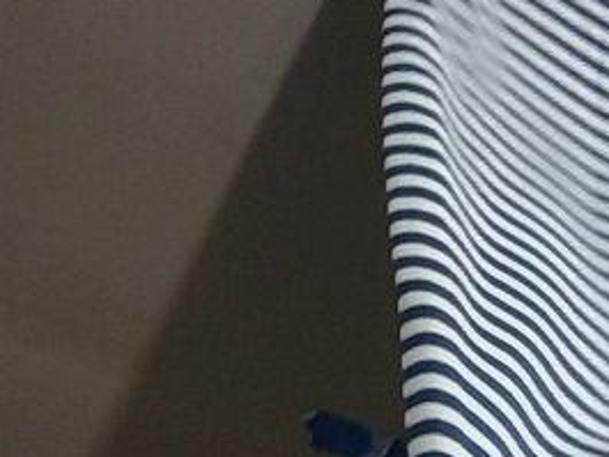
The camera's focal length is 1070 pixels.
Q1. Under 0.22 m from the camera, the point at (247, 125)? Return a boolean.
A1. False

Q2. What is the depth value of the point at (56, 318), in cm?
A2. Approx. 27.4 cm

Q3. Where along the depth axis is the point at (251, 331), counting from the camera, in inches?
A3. Approx. 11.2 in

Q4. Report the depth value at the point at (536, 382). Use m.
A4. Approx. 0.253 m

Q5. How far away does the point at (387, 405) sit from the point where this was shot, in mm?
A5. Approx. 290 mm

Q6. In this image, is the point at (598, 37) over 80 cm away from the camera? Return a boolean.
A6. False

